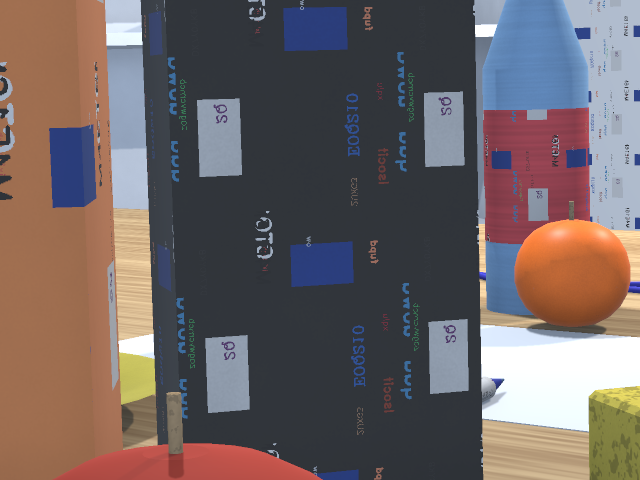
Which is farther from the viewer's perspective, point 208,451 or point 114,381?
point 114,381

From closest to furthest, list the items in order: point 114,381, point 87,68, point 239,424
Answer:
point 239,424 < point 87,68 < point 114,381

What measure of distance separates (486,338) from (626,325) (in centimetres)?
8.5

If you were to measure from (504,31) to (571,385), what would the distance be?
277 mm

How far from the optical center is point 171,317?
448 mm

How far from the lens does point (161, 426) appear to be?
18.57 inches

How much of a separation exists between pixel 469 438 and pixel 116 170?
167.2 cm

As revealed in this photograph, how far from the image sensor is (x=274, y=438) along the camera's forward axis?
452 millimetres

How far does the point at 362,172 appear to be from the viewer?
0.45 m

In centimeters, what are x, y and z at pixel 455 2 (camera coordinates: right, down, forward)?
(3.8, -6.6, 45.6)

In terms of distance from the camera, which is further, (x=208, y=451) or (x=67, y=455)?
(x=67, y=455)

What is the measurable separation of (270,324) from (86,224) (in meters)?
0.06

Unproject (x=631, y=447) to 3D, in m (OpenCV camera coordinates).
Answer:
(0.092, 0.062, 0.484)

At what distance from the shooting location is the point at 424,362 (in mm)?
463

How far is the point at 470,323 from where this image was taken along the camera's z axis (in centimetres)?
46.5

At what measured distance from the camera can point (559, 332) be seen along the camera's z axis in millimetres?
851

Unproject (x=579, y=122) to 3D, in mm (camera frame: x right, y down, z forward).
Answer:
(145, -66, 914)

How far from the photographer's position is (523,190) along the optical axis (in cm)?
91.1

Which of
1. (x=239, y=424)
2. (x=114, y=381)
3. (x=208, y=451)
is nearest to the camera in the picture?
(x=208, y=451)

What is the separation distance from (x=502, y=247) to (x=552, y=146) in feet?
0.21

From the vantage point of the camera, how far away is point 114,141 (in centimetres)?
210.2
